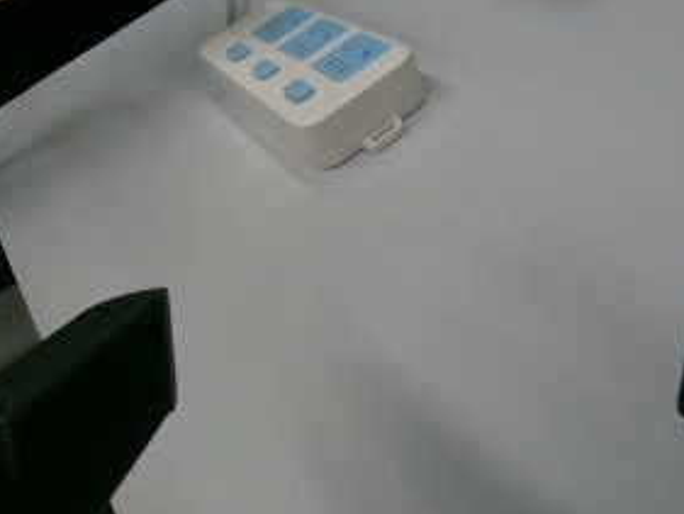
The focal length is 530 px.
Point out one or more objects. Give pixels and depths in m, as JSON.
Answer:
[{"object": "power strip", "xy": [312, 81], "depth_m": 0.267}]

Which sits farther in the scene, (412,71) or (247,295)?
(412,71)

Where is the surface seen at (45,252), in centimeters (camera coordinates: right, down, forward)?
(-17.4, -0.3, 32.1)

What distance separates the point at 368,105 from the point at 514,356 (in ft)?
0.459

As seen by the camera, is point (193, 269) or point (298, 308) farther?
point (193, 269)

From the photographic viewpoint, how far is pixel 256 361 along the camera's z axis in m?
0.207

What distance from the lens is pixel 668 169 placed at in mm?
187

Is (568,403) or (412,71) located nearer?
(568,403)

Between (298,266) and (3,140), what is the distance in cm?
36.8

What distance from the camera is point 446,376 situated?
6.77 inches

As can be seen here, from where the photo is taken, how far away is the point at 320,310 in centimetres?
21.1

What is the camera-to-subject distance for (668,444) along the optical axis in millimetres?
134

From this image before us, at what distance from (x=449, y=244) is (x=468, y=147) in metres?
0.057

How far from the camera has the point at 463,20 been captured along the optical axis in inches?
12.11

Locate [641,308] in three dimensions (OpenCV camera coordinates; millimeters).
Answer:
(94, 16, 160)

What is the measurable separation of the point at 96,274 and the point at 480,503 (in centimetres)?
22.9

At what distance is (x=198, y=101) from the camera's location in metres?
0.371

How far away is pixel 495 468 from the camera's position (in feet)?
0.486
